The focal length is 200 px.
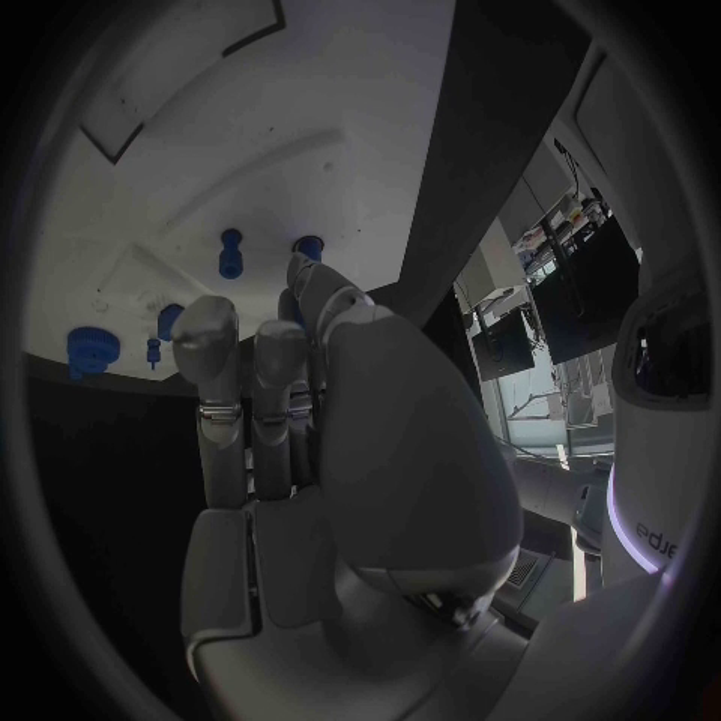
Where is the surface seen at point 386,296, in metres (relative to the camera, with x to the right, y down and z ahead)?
(0.042, -0.068, 0.267)

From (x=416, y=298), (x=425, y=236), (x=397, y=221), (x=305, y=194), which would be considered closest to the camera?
(x=305, y=194)

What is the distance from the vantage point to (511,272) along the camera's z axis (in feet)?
4.018

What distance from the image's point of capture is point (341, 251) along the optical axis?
0.149 metres

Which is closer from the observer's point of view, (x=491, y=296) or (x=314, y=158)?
(x=314, y=158)

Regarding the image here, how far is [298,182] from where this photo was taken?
0.084 m

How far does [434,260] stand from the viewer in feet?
0.705

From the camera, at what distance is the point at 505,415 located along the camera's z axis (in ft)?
9.965

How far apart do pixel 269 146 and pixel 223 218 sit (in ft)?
0.131

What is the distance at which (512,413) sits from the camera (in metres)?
2.857

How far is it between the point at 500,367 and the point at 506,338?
193 millimetres

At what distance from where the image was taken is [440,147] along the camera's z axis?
0.288ft

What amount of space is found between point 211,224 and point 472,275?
168.2 cm

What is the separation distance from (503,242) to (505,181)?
167.5 centimetres

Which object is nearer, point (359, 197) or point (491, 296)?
point (359, 197)

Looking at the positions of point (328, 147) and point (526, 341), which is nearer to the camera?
point (328, 147)

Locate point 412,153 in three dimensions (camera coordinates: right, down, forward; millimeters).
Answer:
(32, -93, 89)

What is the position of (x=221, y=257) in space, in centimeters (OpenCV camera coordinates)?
(-7.2, -4.4, 8.9)

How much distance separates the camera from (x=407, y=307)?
328 millimetres

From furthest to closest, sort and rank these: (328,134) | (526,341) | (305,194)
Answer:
(526,341) > (305,194) > (328,134)

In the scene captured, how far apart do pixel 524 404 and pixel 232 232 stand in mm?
3713

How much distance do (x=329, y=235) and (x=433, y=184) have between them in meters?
0.078

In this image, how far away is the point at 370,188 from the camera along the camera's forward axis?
105 mm
